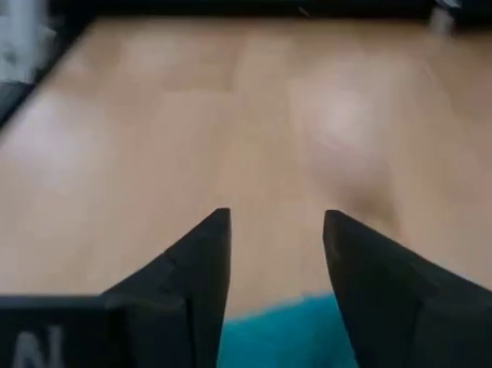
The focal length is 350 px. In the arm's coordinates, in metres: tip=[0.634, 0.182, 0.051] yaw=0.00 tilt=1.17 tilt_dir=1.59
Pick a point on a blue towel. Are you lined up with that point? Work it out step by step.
Blue towel: at (292, 337)
Where the gripper would land if it went straight down: (277, 303)
Offset right in the picture ≈ 0.005 m
Offset up in the picture ≈ -0.014 m
Picture right, in the arm's axes = (cos(yaw), sin(yaw)) = (cos(0.00), sin(0.00)) = (1.000, 0.000)
Picture up, in the arm's axes = (-sin(yaw), cos(yaw)) = (0.000, 1.000)
Move = offset right * picture right + offset up * picture up = 0.005 * (1.000, 0.000) + (-0.014) * (0.000, 1.000) = (0.005, -0.014) m
Goal = tip + move = (0.634, 0.182) + (0.005, -0.014) = (0.639, 0.168) m
Length of the move = sqrt(0.005^2 + (-0.014)^2) = 0.015 m
Lined up (within 0.02 m)? 0.015 < 0.02, so yes
